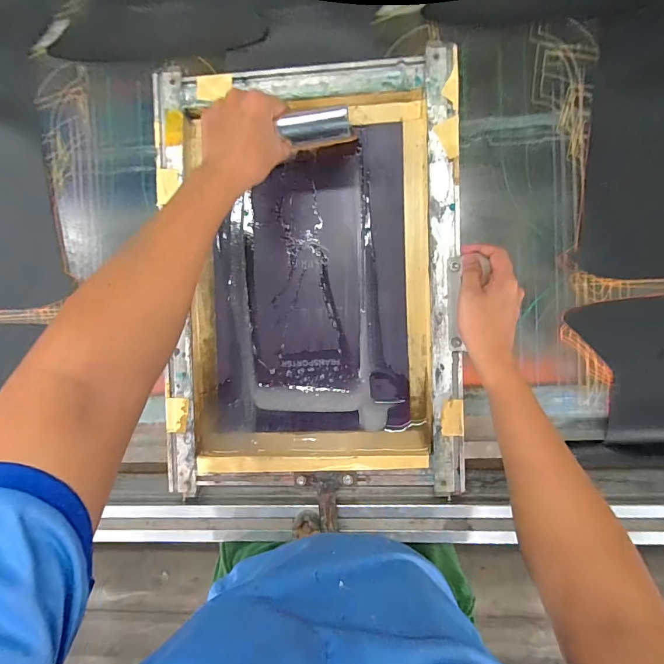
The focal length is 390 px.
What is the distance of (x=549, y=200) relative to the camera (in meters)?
0.512

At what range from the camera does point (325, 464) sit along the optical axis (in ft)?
1.722

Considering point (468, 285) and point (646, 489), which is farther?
point (646, 489)

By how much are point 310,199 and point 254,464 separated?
36.9cm

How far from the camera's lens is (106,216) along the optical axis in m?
0.559

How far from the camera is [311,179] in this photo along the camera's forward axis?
1.747 feet

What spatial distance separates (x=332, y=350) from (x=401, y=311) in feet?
0.353

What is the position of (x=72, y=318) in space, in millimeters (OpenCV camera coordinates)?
(-170, -9, 257)

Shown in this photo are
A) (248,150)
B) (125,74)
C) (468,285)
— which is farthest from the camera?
(125,74)

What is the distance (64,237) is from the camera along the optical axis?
56.7 cm

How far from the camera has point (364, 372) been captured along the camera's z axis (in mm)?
538

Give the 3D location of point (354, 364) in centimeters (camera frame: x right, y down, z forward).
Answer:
(3.1, 4.5, 53.9)

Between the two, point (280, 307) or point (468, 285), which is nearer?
point (468, 285)

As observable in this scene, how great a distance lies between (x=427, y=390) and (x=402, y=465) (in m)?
0.104

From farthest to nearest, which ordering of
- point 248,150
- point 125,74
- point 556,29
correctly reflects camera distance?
1. point 125,74
2. point 556,29
3. point 248,150

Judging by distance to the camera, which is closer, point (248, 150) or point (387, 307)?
point (248, 150)

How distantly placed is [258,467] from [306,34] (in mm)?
589

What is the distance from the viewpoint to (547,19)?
1.613 feet

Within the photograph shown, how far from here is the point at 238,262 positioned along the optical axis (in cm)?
54.5

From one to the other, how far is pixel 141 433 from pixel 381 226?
1.481 feet

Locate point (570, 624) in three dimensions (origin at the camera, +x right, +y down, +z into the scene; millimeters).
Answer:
(179, 218, 293)

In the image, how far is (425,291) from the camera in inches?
20.68

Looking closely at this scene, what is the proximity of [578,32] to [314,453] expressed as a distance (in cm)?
63.5
